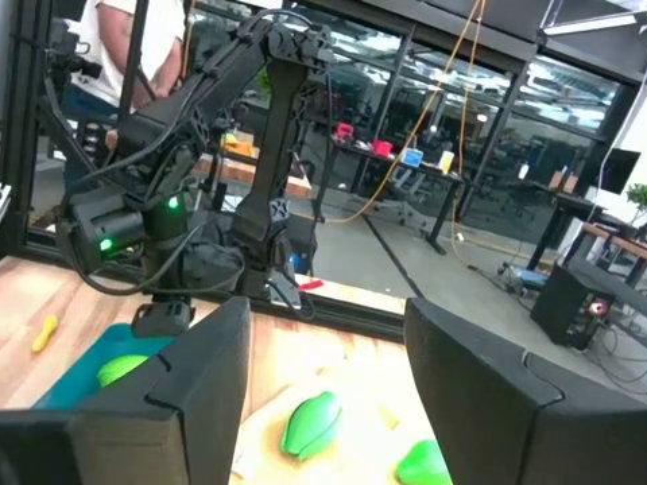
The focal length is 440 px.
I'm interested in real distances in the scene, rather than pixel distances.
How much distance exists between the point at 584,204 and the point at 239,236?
3758 millimetres

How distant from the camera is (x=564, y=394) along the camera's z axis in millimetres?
64

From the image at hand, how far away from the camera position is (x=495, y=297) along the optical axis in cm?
379.0

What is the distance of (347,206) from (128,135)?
172.71 inches

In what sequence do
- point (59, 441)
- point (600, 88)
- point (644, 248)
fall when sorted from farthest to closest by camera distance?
point (600, 88), point (644, 248), point (59, 441)

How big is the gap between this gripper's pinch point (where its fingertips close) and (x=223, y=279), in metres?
0.41

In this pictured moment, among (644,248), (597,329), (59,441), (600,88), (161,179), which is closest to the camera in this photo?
(59,441)

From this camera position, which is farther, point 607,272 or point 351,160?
point 351,160

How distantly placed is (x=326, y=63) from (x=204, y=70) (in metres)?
0.17

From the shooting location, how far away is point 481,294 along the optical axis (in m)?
3.76

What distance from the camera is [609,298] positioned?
3222mm

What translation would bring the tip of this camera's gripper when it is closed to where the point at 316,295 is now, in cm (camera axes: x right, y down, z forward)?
(-1.8, 7.5, 66.2)

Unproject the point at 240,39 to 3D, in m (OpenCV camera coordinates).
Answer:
(-0.090, -0.220, 0.470)

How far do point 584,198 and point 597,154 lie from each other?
136.4 cm

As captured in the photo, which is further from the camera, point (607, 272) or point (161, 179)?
point (607, 272)

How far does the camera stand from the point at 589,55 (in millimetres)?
4587

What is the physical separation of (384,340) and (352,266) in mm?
2652

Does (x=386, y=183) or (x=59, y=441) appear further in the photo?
(x=386, y=183)

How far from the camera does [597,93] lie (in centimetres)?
471.6

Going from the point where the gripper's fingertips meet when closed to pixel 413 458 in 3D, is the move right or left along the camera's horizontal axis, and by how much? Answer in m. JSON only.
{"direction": "right", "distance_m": 0.088}

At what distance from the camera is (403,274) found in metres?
3.58

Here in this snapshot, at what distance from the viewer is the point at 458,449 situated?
0.08 meters

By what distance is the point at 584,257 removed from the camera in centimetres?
369.9

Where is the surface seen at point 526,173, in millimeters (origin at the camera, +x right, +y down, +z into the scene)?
(2179, -750, 4854)

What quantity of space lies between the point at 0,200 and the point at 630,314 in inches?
154.75

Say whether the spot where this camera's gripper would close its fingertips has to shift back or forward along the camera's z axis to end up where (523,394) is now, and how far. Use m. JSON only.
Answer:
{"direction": "back", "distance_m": 0.045}

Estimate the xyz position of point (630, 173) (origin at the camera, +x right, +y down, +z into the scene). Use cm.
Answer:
(241.4, -54.9, 358.5)
